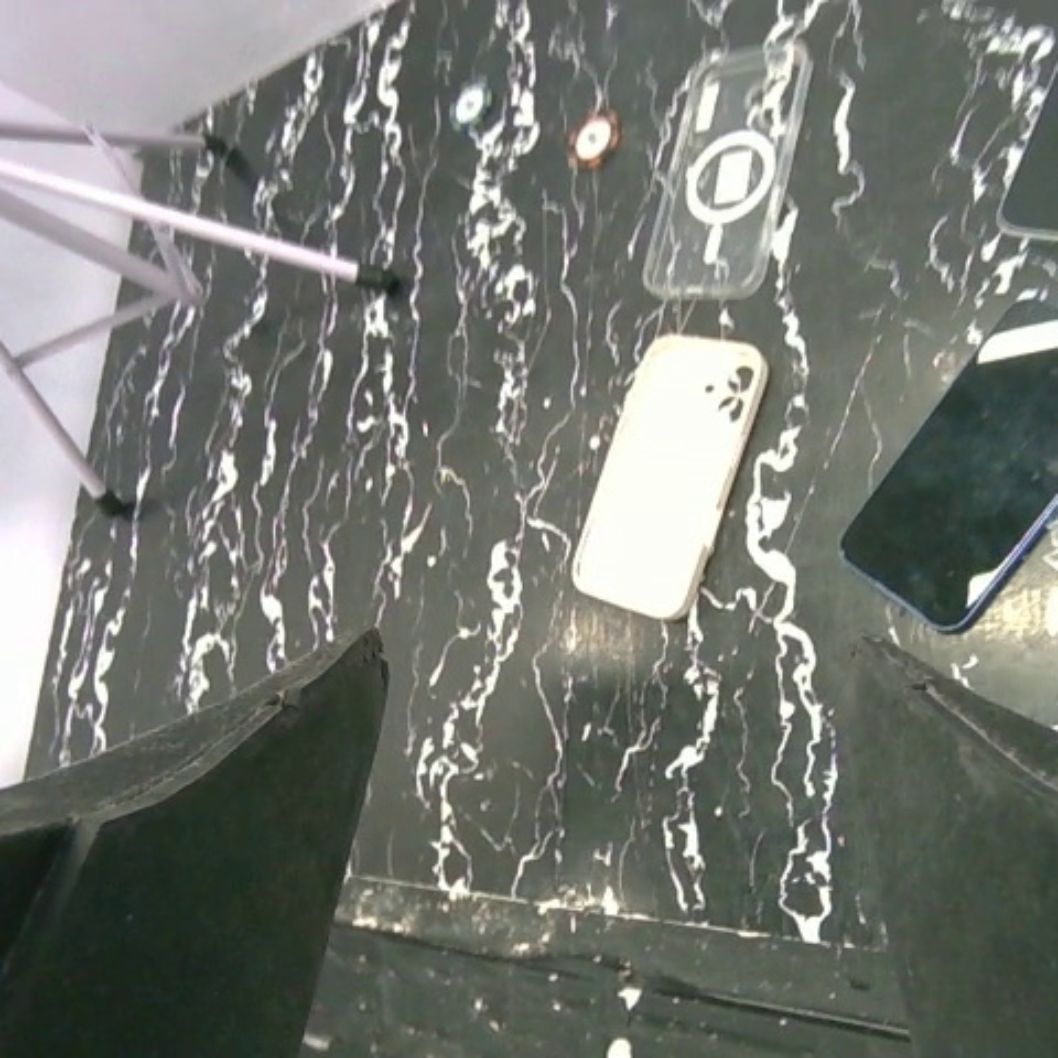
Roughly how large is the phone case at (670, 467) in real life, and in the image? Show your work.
Physical span ≈ 15.3 cm
Opposite edges: (625, 606), (712, 340)
Span in the image = √((712 - 625)² + (606 - 340)²) = 280 px
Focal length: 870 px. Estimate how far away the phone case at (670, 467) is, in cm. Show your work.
Distance from the camera = focal length × physical span / span in the image = 870 × 15.3 / 280 = 47.5 cm
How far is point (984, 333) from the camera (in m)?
0.402
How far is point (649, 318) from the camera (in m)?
0.508
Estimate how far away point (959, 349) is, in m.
0.407
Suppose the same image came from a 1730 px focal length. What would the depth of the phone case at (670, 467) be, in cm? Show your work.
Distance from the camera = focal length × physical span / span in the image = 1730 × 15.3 / 280 = 94.5 cm
